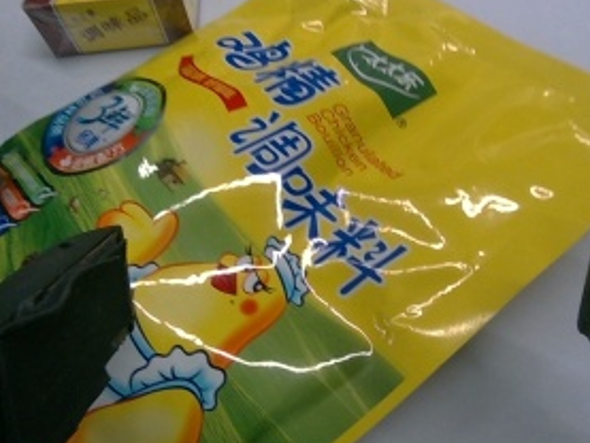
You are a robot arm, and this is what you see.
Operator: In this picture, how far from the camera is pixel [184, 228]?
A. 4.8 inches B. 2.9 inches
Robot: A
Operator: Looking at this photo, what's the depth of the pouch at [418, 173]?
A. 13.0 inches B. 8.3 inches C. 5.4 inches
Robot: C
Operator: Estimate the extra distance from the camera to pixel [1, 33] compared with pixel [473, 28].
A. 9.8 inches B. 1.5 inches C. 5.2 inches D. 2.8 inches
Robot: B
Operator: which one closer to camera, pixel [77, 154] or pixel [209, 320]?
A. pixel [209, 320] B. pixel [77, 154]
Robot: A
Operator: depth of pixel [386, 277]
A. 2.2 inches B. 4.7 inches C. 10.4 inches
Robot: B
